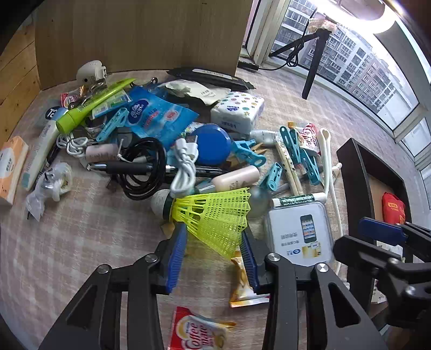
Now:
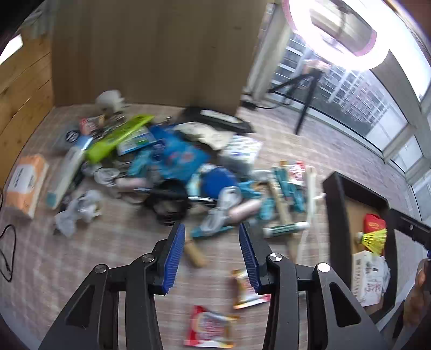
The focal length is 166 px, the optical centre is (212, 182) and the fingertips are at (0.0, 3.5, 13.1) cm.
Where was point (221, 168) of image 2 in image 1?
[213, 125]
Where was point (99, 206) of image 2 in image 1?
[67, 180]
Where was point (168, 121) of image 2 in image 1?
[153, 82]
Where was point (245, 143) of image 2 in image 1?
[244, 97]
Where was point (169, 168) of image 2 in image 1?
[146, 130]
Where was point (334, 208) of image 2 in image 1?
[352, 183]
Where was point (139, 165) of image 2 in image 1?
[109, 129]
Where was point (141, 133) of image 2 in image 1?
[119, 96]
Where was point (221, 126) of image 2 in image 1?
[215, 83]
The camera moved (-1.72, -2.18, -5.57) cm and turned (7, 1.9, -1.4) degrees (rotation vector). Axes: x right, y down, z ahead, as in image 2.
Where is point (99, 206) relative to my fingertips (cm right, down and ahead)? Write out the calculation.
Match in image 1: (67, 180)
Lens distortion: too large to triangulate
Depth ~ 18.7 cm
Right of the camera ~ -15.5 cm
Down from the camera ~ 3.2 cm
From the fingertips = (right, down, depth) - fingertips = (-15.5, 3.2, 18.7) - (0.0, 3.5, 13.1) = (-15.5, -0.3, 5.6) cm
Between the fingers? no
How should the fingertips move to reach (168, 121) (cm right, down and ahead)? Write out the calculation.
Match in image 1: (153, 82)
Lens distortion: too large to triangulate
Depth ~ 29.9 cm
Right of the camera ~ -8.6 cm
Down from the camera ~ -11.9 cm
From the fingertips = (right, down, depth) - fingertips = (-8.6, -11.9, 29.9) - (0.0, 3.5, 13.1) = (-8.6, -15.4, 16.8) cm
Between the fingers? no
